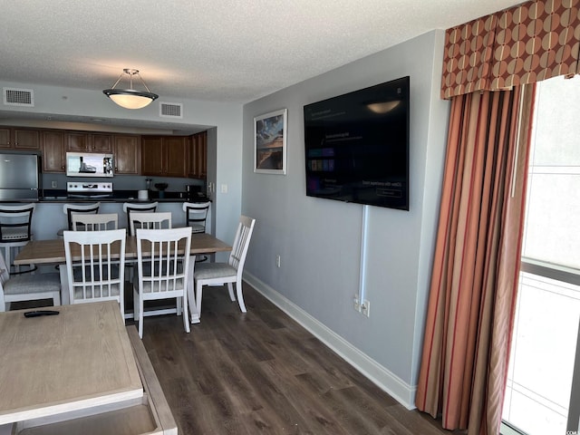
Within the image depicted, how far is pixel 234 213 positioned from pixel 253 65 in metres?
2.59

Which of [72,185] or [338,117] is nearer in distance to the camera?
[338,117]

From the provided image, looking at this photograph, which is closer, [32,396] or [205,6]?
[32,396]

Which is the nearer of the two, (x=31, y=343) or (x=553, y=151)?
(x=31, y=343)

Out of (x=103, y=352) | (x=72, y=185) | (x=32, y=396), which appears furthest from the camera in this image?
(x=72, y=185)

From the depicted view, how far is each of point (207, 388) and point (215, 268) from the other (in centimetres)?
149

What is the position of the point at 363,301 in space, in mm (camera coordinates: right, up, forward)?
(551, -625, 3152)

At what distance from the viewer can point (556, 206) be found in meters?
2.18

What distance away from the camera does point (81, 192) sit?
26.1 feet

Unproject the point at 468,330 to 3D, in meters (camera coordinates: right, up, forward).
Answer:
(1.03, -0.65, 2.43)

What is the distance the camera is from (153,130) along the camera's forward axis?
8109 mm

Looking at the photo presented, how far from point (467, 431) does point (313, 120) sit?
250 cm

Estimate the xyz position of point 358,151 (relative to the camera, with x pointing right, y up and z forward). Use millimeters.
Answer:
(482, 463, 2977)

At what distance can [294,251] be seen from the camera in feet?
14.0

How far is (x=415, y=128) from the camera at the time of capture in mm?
2617

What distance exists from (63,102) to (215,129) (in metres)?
1.77

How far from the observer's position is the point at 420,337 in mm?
2699

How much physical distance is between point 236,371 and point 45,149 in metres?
6.26

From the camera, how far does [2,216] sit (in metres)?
4.72

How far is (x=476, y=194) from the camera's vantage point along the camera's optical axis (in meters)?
2.34

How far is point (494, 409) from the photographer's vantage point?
2.25m

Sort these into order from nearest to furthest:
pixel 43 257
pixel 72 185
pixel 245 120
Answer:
pixel 43 257 → pixel 245 120 → pixel 72 185

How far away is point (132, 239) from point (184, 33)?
2.22m
